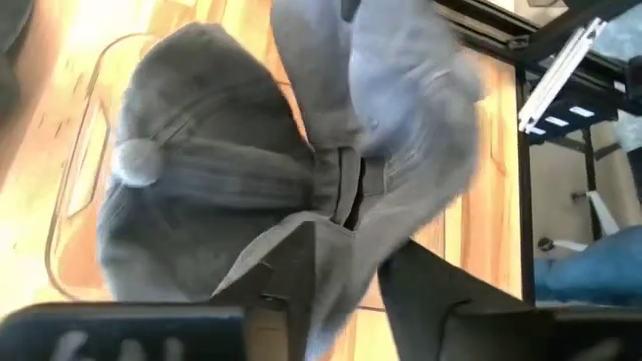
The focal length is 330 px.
**Question:** Estimate how much forward motion is left before the fingertips draw level with the strap at pixel (345, 191). Answer in a sentence.
**Answer:** The approach-axis offset between the TCP and the strap at pixel (345, 191) is 4.3 cm.

**Question:** Give the two-axis move, ignoring depth, that centers the gripper on the strap at pixel (345, 191). Answer in a sentence.
**Answer:** Aiming the tool tip at the strap at pixel (345, 191) without moving forward requires 0.0 cm to the left and 0.1 cm up.

